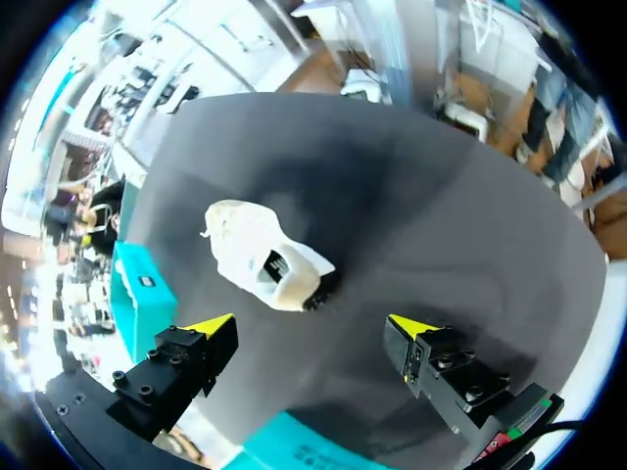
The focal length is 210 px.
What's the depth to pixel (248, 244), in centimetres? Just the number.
30.8
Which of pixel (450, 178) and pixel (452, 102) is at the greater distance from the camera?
pixel (452, 102)
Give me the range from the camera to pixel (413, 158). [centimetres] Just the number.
29.8
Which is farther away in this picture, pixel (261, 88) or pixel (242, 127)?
pixel (261, 88)
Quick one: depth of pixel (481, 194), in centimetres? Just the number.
24.6
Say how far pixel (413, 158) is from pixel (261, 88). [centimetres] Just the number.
180.2
